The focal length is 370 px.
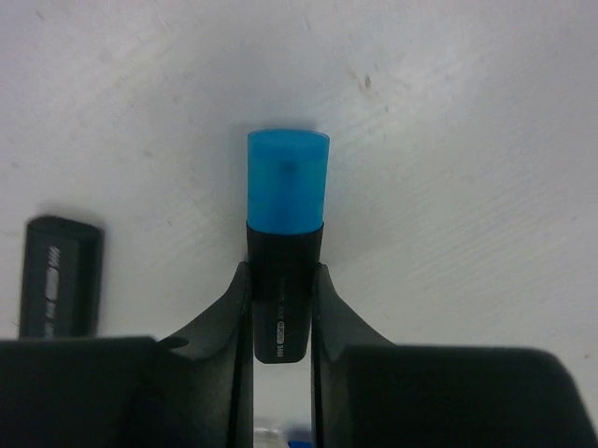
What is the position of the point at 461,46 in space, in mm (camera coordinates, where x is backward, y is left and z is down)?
(-113, -49, -56)

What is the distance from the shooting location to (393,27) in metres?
0.11

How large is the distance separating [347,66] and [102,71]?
7.4cm

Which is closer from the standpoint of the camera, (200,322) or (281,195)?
(200,322)

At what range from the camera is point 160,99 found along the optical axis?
113mm

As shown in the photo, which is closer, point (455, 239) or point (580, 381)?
point (455, 239)

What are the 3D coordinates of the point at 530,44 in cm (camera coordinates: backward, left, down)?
(-11.4, -7.1, -5.8)

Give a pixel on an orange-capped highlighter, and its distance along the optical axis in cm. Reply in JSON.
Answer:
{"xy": [61, 276], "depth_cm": 12.8}

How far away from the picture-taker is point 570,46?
0.12 meters

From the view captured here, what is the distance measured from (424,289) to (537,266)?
5.2cm

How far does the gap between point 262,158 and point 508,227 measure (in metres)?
0.11

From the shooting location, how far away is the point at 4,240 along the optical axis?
133 mm

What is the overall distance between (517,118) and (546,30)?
2.7 centimetres

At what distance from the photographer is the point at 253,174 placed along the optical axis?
0.388 feet

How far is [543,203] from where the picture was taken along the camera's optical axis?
0.15 meters

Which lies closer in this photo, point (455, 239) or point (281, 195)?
point (281, 195)

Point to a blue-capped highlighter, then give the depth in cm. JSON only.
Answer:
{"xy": [287, 182], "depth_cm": 11.5}

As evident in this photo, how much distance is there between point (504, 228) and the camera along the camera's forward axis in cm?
15.0

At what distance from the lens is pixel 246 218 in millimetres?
137
